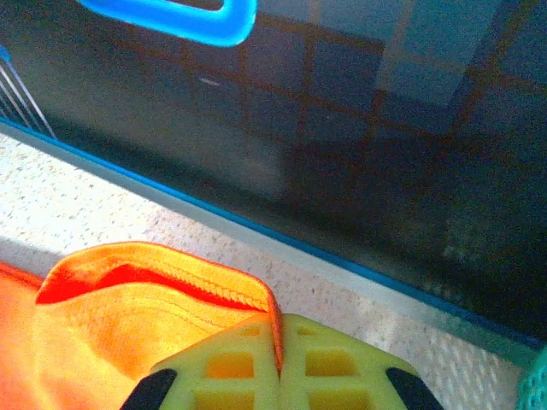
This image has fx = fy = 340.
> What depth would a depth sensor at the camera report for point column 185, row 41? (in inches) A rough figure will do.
7 inches
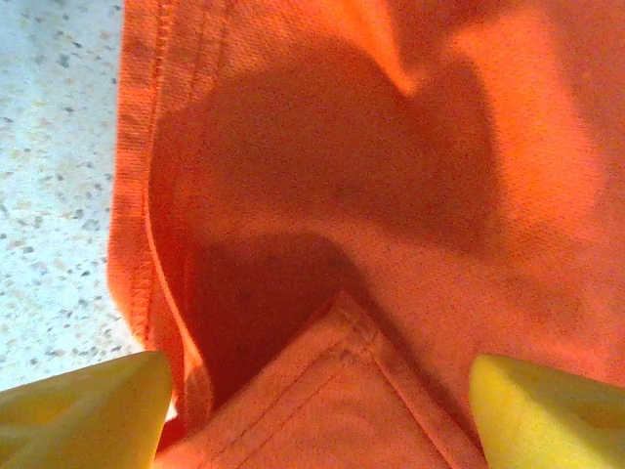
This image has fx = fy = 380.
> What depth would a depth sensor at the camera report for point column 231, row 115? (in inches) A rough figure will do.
5 inches
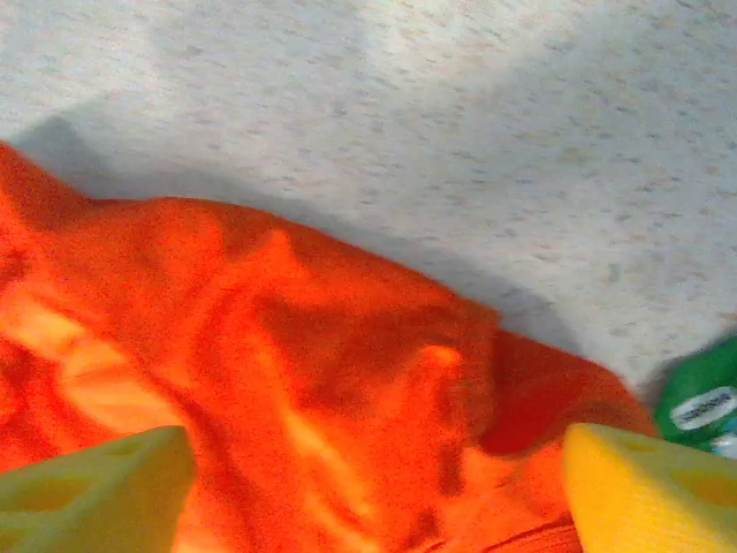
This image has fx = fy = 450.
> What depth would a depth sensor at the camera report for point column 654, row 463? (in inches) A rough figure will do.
3 inches
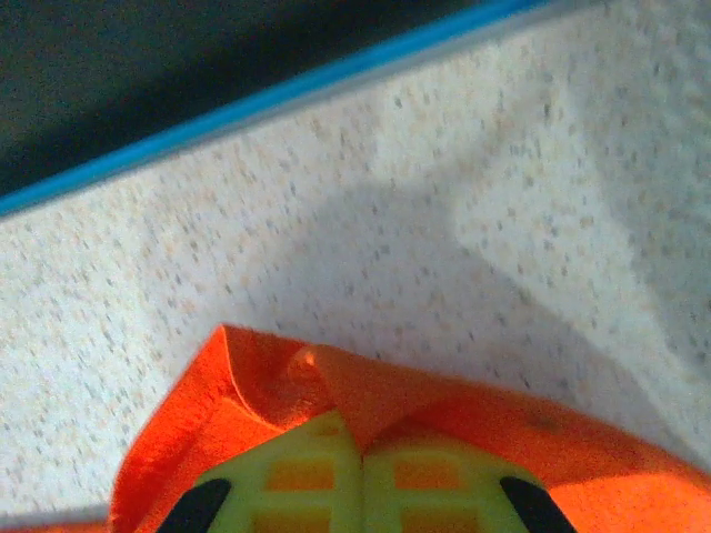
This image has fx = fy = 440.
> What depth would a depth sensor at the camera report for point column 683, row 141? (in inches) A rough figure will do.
5 inches
